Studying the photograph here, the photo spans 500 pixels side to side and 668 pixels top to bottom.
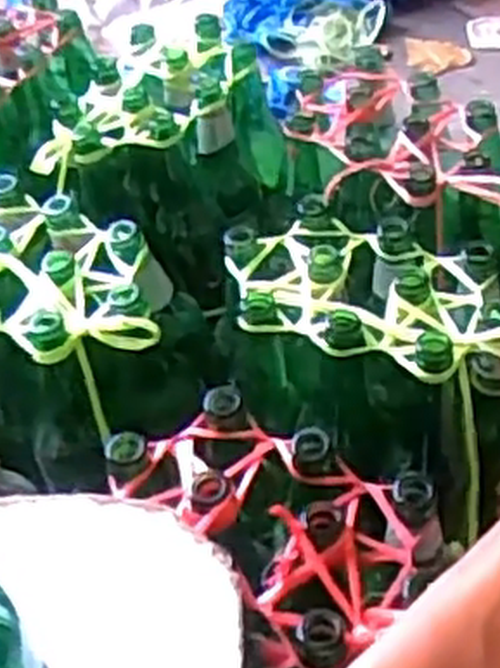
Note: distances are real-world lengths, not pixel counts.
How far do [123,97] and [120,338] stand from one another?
0.277 meters

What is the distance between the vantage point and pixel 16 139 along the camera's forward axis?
41.52 inches

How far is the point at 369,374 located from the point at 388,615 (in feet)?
0.783

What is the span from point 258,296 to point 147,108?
261mm

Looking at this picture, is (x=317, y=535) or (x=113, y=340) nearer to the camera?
(x=317, y=535)

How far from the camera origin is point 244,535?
0.728 metres

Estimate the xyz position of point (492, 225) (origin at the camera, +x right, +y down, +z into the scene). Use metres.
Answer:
(0.213, -0.094, 0.892)

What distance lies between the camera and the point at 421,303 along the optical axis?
0.724m

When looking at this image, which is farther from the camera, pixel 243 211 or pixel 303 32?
pixel 303 32

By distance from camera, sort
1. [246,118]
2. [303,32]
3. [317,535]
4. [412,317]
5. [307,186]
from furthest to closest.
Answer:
[303,32] → [246,118] → [307,186] → [412,317] → [317,535]

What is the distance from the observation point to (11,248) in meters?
0.828

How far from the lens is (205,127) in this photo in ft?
3.043

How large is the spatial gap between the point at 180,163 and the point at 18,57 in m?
0.212

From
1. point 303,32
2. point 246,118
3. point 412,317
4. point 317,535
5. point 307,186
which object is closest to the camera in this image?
point 317,535

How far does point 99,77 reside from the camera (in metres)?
0.963

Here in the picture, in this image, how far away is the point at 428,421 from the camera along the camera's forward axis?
777mm

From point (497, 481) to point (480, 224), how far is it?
240mm

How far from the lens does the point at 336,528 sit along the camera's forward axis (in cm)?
60.0

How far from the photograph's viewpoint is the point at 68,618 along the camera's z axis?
572 mm

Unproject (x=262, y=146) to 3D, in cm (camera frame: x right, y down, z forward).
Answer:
(1.2, -19.5, 106.2)

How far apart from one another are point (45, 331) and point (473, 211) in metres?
0.384

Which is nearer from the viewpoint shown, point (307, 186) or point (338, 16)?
point (307, 186)

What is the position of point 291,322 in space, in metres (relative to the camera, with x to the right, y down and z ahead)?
(0.029, -0.008, 0.734)
